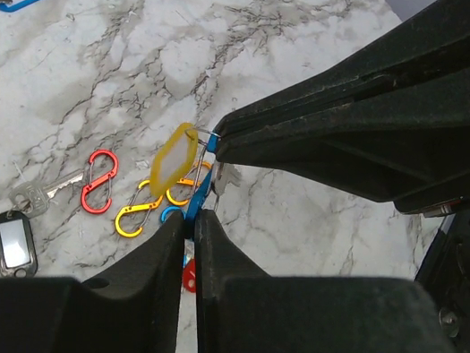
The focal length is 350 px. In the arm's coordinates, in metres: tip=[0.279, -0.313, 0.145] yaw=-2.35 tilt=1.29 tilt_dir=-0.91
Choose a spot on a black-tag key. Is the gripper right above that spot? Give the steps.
Black-tag key: pixel (12, 244)
Where the gripper would land: (126, 260)
Gap right in the picture ≈ -0.077 m
Gap up in the picture ≈ 0.005 m
Picture right, in the arm's axes = (cos(yaw), sin(yaw)) = (cos(-2.35), sin(-2.35)) = (-0.703, -0.711)
Picture up, in the arm's axes = (-sin(yaw), cos(yaw)) = (0.711, -0.703)
Move = gap right × picture right + gap up × picture up = -0.077 × (-0.703, -0.711) + 0.005 × (0.711, -0.703) = (0.058, 0.051) m
Goal = tip + move = (0.279, -0.313) + (0.058, 0.051) = (0.337, -0.262) m
Length of the move = √(0.058² + 0.051²) = 0.077 m
Lined up (within 0.02 m)? 0.077 ≥ 0.02, so no
